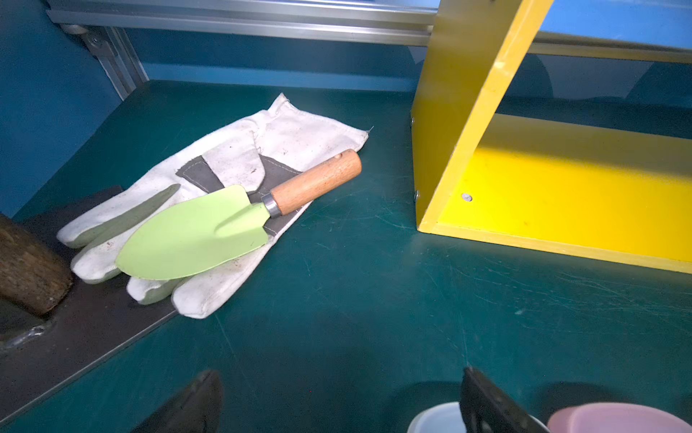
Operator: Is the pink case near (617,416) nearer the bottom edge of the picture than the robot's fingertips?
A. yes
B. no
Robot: A.
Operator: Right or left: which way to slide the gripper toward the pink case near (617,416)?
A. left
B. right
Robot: B.
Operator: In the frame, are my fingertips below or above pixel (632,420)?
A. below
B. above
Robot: B.
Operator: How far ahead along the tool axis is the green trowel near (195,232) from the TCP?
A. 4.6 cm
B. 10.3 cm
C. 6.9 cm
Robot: B.
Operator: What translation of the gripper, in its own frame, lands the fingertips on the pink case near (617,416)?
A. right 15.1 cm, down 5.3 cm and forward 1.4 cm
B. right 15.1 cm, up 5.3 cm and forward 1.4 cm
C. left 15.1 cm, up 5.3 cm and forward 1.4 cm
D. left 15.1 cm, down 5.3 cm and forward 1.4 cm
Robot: A.
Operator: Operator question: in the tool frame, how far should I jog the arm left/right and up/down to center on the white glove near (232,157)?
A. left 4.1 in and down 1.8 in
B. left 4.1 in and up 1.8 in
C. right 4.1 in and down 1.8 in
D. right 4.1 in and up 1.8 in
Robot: B.
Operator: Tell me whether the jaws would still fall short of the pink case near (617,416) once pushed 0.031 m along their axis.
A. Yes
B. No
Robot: B.
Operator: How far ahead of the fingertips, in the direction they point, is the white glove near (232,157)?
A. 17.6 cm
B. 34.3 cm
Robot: A.
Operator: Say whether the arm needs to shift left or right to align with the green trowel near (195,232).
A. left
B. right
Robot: A.
